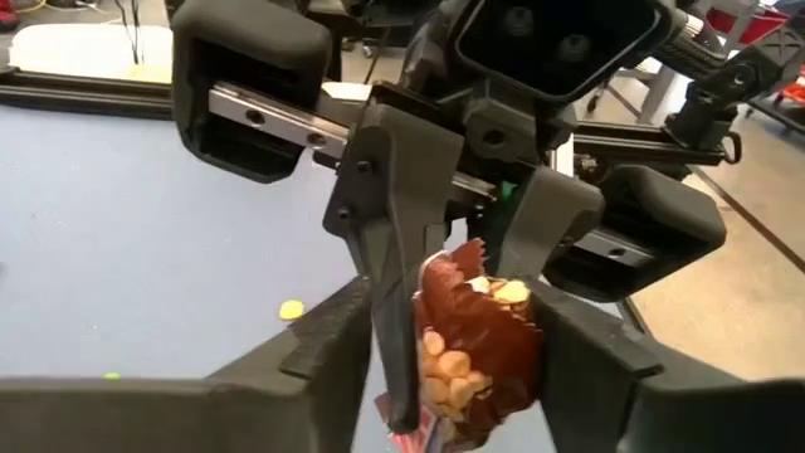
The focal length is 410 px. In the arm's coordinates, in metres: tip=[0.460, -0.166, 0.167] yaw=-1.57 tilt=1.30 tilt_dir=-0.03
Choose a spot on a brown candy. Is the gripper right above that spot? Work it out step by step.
Brown candy: pixel (472, 342)
Where the gripper would land: (443, 301)
Error right in the image ≈ 0.003 m
Error up in the image ≈ -0.021 m
Image right, in the arm's axes = (cos(yaw), sin(yaw)) = (cos(-1.57), sin(-1.57)) = (0.001, -1.000)
Image up, in the arm's axes = (-sin(yaw), cos(yaw)) = (1.000, 0.001)
Move = error right * image right + error up * image up = 0.003 * (0.001, -1.000) + (-0.021) * (1.000, 0.001) = (-0.021, -0.003) m
Target = tip + move = (0.460, -0.166) + (-0.021, -0.003) = (0.439, -0.169) m
Distance to move = sqrt((-0.021)^2 + (-0.003)^2) = 0.021 m
Lined up (within 0.02 m)? 0.021 >= 0.02, so no
